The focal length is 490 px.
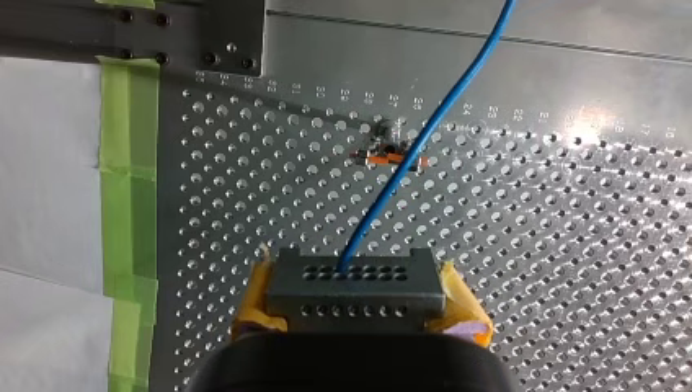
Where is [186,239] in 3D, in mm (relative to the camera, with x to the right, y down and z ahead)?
(-145, 26, 441)

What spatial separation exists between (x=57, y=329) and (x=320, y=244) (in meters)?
0.27

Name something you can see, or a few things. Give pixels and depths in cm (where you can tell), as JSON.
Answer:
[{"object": "blue cable", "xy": [408, 154]}, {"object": "grey connector", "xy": [351, 276]}, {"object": "orange-tipped clip", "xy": [384, 155], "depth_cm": 25.8}]

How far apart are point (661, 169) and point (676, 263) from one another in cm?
8.4

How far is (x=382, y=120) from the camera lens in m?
0.40

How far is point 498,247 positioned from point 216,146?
10.10 inches

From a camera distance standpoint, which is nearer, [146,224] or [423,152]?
[423,152]

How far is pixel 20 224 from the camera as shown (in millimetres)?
452

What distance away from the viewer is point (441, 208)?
16.42 inches

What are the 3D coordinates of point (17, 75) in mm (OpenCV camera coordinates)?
(-282, -114, 419)

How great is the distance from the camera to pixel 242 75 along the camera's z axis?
402mm

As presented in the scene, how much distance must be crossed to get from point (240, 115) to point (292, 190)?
76 mm

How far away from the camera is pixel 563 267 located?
1.388 feet

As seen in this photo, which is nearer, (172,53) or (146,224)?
(172,53)

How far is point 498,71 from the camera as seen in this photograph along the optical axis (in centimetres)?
38.7

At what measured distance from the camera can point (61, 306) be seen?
470mm

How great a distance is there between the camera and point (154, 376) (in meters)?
0.48
